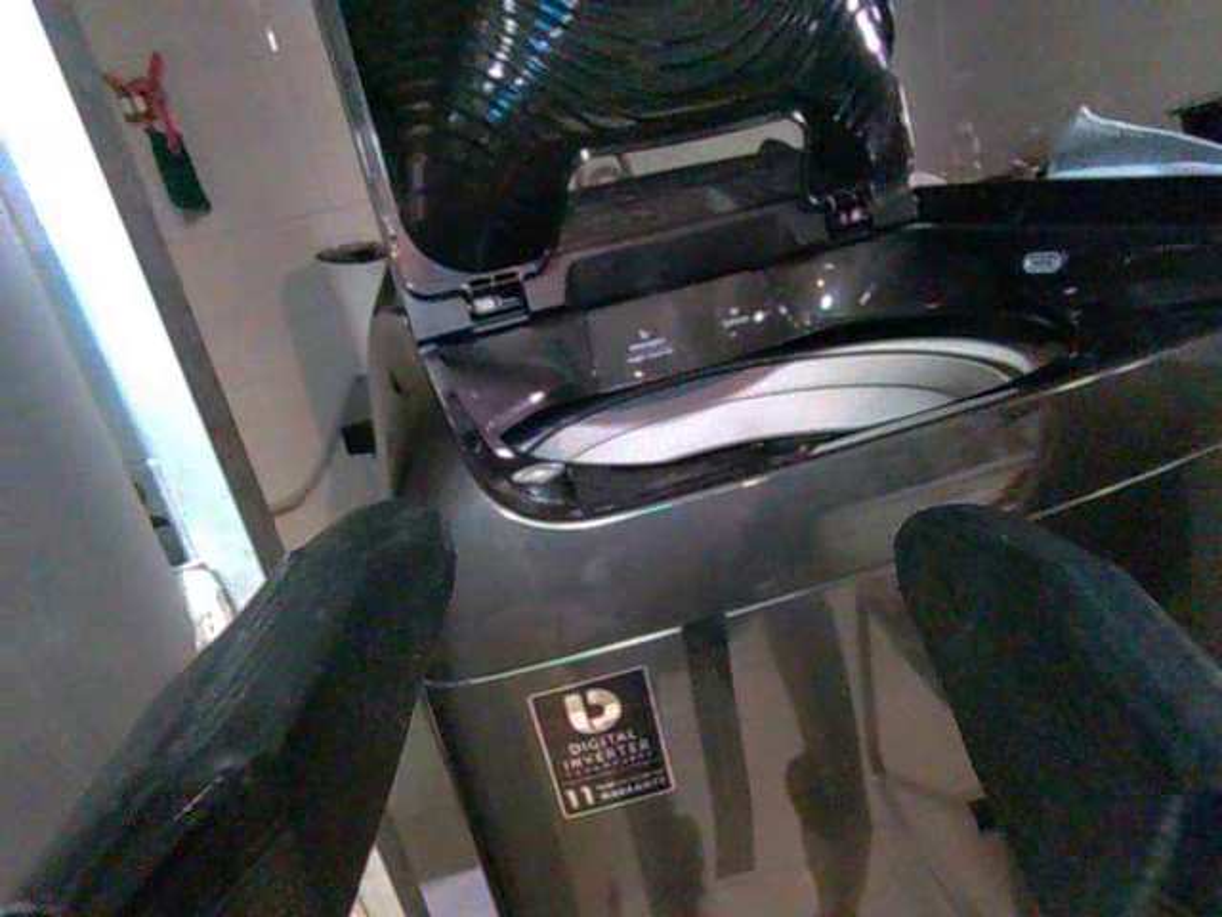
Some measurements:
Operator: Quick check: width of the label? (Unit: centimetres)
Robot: The estimated width of the label is 4.9 cm.
